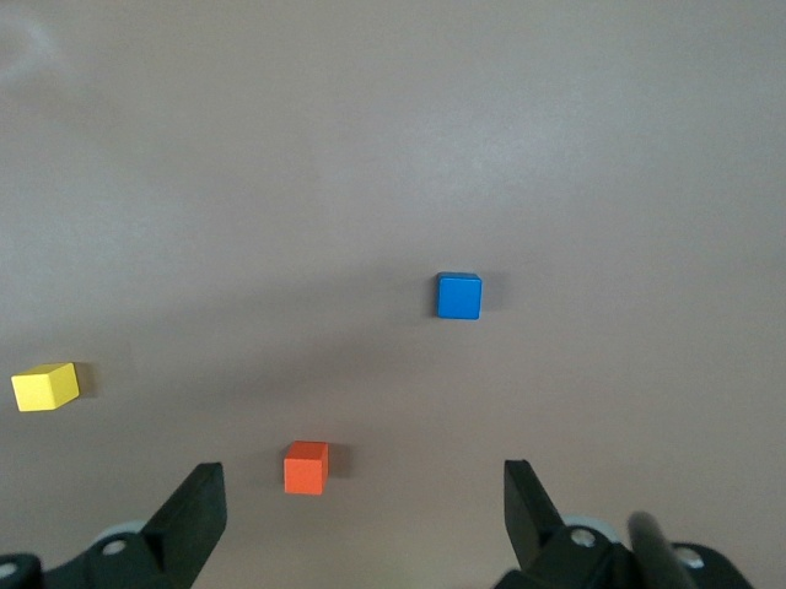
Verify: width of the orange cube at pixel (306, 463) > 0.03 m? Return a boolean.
True
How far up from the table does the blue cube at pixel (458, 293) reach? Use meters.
Approx. 0.047 m.
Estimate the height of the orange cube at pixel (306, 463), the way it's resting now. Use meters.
Approx. 0.052 m.
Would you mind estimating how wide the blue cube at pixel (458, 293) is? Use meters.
Approx. 0.050 m.
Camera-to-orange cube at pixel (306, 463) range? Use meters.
Approx. 0.612 m.
